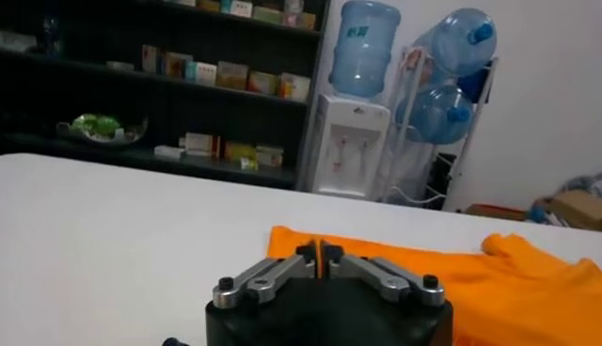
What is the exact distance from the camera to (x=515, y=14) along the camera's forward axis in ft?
5.332

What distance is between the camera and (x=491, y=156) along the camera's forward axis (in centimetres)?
191.4

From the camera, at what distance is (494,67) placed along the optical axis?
1393 mm

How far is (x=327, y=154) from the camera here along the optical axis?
1452 mm

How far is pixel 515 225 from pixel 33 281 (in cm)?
73.1

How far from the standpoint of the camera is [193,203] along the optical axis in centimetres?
46.3

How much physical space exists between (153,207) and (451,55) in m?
1.356

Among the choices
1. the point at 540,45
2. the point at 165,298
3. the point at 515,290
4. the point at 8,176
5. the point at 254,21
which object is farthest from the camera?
the point at 540,45

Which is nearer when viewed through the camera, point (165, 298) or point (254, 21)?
point (165, 298)

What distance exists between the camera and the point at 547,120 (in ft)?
6.084

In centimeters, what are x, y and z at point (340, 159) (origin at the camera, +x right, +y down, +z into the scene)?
(18.8, -8.8, 147.1)

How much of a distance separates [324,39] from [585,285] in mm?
1500

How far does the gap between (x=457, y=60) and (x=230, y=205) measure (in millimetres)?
1273

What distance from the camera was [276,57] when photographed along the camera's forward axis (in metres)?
1.650

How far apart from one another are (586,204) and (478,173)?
0.596 metres

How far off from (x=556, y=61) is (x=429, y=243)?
192.6 centimetres

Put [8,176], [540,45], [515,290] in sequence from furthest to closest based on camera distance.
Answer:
[540,45] > [8,176] > [515,290]

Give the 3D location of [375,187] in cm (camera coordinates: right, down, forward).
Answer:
(43.4, 5.6, 181.0)

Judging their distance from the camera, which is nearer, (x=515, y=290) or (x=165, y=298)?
(x=165, y=298)

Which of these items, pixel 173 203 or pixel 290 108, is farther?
pixel 290 108

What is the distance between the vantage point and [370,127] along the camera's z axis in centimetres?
140.0

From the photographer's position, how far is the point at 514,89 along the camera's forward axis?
177.2 centimetres

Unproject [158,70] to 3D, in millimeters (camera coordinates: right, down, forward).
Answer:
(-727, -549, 1572)
